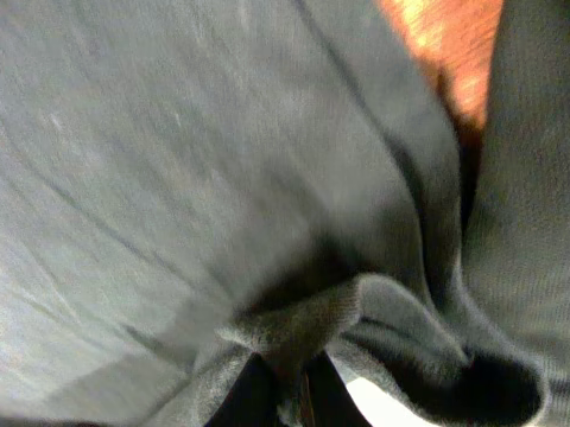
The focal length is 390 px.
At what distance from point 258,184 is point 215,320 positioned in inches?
2.82

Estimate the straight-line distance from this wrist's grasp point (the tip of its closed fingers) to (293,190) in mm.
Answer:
42

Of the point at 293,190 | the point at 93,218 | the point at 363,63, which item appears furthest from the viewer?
the point at 93,218

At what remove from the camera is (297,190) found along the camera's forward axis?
105 mm

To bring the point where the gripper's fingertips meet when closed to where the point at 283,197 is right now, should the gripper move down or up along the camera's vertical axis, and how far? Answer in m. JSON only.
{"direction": "up", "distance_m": 0.039}

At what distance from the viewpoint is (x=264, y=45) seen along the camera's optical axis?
0.088 meters

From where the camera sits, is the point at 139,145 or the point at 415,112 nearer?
the point at 415,112

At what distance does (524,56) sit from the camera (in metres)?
0.070

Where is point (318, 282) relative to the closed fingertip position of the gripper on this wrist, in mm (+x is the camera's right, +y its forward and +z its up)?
(10, 25, 13)

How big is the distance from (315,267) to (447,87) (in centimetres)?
6.1

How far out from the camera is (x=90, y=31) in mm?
101

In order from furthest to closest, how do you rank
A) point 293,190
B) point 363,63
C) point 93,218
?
point 93,218 > point 293,190 > point 363,63

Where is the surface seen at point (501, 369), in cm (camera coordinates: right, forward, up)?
(6.2, 11.0, -4.5)

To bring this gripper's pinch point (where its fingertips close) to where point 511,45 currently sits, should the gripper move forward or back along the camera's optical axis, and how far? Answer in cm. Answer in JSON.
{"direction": "back", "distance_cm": 2.2}

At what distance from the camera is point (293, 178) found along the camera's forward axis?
10.3 centimetres

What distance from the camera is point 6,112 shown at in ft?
0.408

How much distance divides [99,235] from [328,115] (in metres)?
0.103

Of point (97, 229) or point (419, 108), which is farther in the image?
point (97, 229)

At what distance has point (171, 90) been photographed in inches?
4.04

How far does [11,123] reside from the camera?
0.127 metres

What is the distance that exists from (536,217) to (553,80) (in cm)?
2.7

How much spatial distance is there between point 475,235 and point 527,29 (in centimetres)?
4.4

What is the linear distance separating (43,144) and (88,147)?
1.9cm

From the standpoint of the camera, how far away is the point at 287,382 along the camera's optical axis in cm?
7.3

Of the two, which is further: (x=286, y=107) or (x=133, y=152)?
(x=133, y=152)

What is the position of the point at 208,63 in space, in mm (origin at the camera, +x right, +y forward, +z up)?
(-19, 95, 37)

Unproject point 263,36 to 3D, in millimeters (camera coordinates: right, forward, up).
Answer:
(-5, 87, 40)
